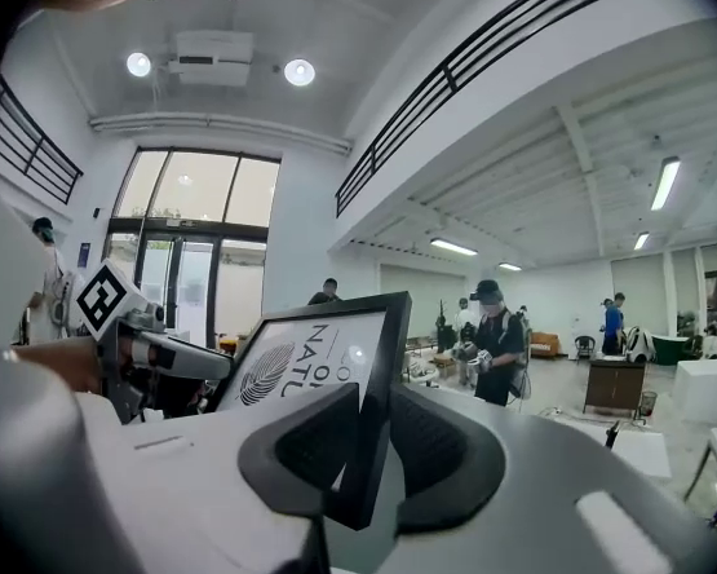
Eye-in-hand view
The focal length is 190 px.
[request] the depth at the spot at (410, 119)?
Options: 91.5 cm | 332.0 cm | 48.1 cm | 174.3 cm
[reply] 174.3 cm
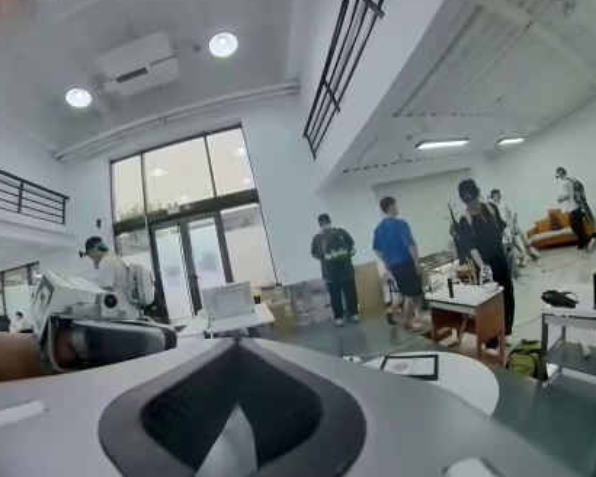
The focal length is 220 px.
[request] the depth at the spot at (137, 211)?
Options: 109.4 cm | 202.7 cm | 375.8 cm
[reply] 375.8 cm
